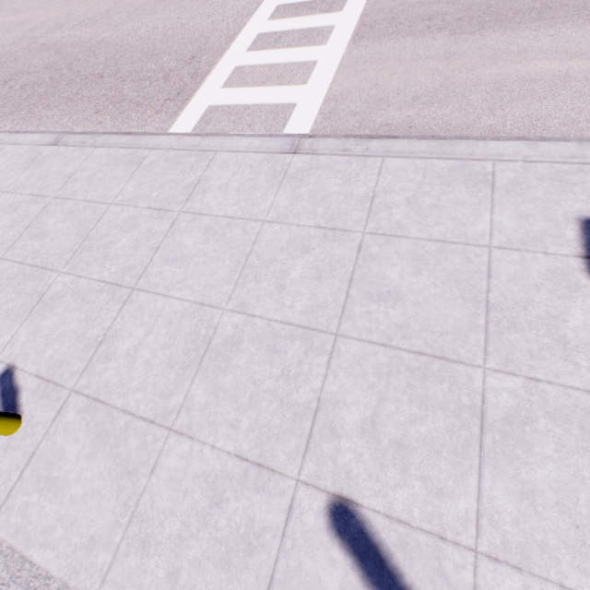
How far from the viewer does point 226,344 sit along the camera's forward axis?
301 centimetres

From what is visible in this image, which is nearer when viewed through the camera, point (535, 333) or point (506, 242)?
point (535, 333)

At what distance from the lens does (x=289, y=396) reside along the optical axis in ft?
8.67

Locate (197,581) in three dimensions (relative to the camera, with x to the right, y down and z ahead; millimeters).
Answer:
(-710, 2090, 2154)

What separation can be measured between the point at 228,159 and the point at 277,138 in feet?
2.63

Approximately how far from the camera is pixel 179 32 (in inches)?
314

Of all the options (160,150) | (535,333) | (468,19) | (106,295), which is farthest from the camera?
(468,19)

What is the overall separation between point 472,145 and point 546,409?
9.93 ft

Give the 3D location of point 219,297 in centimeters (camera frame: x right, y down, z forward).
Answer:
(-84, 3, 330)

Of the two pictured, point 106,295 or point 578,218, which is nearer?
point 578,218

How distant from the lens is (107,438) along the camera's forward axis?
279 cm

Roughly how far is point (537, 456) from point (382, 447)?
107cm

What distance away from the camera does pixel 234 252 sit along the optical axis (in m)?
3.57

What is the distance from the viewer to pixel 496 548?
6.32ft

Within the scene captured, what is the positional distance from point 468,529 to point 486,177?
11.1ft

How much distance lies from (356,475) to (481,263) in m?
2.25

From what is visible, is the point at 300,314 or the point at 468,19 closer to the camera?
the point at 300,314

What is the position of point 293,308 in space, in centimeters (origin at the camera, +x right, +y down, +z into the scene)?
(-1, 14, 305)

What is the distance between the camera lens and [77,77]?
7.90 m

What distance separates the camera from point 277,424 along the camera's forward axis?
255 centimetres

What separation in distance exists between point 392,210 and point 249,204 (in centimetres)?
182

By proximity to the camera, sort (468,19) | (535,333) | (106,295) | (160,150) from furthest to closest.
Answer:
(468,19) > (160,150) > (106,295) > (535,333)

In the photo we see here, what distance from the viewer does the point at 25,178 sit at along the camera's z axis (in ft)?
17.7
